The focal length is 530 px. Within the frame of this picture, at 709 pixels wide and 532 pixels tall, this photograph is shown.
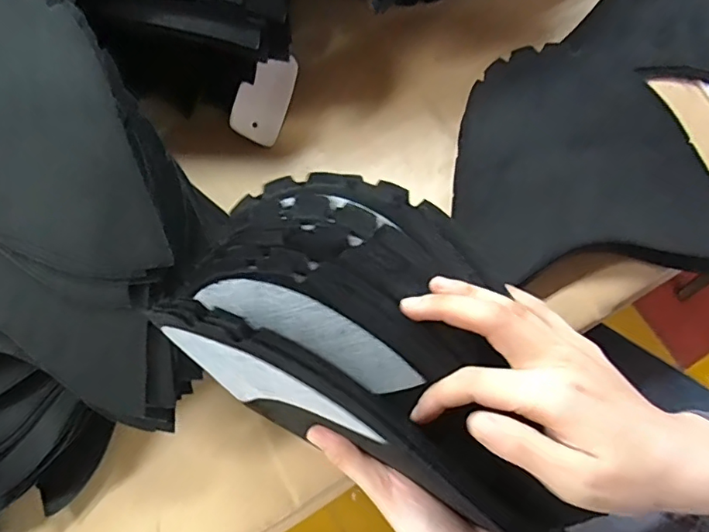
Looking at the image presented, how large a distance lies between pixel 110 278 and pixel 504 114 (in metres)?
0.356

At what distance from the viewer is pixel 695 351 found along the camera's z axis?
1264 mm

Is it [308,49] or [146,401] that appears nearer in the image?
[146,401]

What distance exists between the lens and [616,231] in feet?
1.486

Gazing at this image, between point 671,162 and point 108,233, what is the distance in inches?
17.79

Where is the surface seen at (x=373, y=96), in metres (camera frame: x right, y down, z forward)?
(0.018, -0.172, 0.543)

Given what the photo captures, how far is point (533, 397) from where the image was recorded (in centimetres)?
26.6

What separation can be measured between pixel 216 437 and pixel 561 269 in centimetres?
32.9

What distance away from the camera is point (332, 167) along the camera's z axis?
0.528 m

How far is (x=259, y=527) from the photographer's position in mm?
437

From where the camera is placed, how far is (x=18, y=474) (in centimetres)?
41.3

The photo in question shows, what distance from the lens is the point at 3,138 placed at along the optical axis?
362mm

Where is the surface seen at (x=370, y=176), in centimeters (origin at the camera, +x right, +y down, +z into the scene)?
(1.5, -8.8, 52.4)

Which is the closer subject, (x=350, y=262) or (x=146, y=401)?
(x=350, y=262)

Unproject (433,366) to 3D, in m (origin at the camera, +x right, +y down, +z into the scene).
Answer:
(0.043, 0.056, 0.299)

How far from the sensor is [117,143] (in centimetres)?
35.6

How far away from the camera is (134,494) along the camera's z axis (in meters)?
0.446

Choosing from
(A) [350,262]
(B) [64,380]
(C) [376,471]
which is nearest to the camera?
(A) [350,262]

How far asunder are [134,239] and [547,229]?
33.4 cm

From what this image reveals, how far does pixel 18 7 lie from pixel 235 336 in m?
0.305

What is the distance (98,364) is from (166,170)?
0.147 m

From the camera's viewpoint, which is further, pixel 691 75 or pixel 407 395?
pixel 691 75

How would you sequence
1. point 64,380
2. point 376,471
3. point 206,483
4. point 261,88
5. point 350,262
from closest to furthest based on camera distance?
point 350,262 < point 376,471 < point 64,380 < point 206,483 < point 261,88
